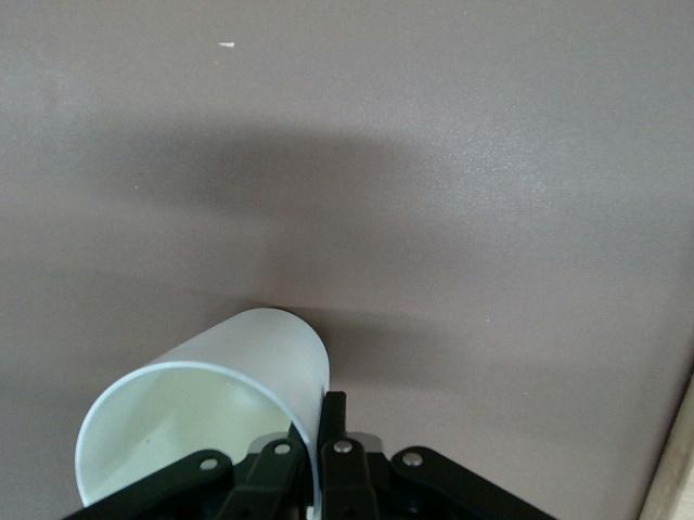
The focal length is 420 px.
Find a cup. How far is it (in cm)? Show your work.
Pixel: (249, 378)
Endpoints: (93, 404), (319, 412)
Size in the image = √((319 - 93)² + (412 - 404)²) = 226 px
True size ≈ 7.2 cm
Depth = focal length · true size / size in the image = 420 · 7.2 / 226 = 13.4 cm
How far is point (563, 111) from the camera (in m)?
0.17
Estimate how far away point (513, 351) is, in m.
0.19
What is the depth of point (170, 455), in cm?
16.8
